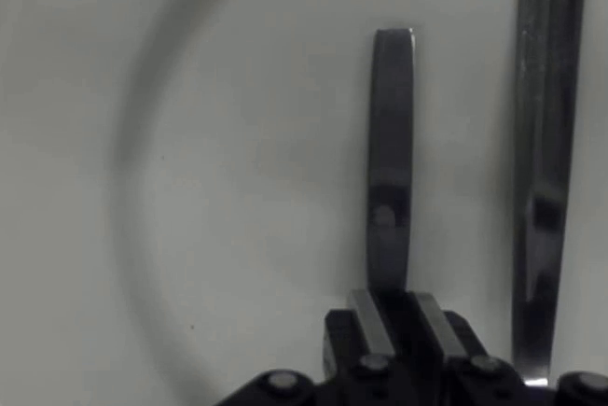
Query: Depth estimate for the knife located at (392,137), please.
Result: 17.1 centimeters
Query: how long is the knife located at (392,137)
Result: 7.0 centimeters
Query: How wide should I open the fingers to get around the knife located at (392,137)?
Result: 1.2 centimeters
